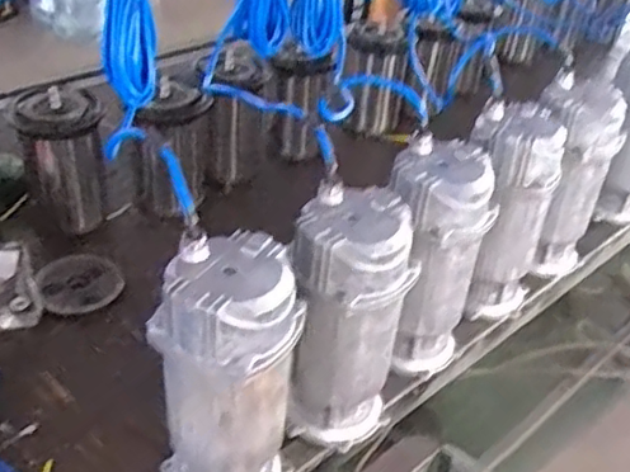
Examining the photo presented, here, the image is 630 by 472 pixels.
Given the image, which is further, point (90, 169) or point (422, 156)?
point (90, 169)

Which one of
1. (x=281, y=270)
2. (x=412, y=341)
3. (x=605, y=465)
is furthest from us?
(x=605, y=465)

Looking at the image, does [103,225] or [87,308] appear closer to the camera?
[87,308]

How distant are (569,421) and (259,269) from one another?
1.68 metres

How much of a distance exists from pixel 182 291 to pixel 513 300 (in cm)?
63.5

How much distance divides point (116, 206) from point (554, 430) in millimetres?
1446

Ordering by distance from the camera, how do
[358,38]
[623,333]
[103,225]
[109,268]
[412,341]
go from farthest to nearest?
[623,333]
[358,38]
[103,225]
[109,268]
[412,341]

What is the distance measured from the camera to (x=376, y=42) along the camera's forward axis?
1.51 m

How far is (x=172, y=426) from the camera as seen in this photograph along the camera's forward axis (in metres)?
0.75

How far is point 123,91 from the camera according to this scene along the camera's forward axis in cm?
91.1

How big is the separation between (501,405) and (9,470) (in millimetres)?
1545

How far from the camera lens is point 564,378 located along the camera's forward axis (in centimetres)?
196.1

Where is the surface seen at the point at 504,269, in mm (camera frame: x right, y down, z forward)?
(275, 49, 1075)

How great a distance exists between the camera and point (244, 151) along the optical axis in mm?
1401

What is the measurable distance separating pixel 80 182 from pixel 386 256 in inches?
25.09

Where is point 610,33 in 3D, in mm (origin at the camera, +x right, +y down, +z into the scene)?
(814, -558, 2045)

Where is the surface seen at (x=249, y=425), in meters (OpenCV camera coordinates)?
(-0.064, 0.186, 0.735)

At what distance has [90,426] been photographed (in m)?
0.91

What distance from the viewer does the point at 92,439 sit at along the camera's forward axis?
35.60 inches

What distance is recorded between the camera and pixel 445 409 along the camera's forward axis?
207.4cm

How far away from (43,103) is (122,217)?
9.16 inches

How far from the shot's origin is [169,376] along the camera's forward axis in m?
0.71

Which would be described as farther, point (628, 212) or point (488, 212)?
point (628, 212)
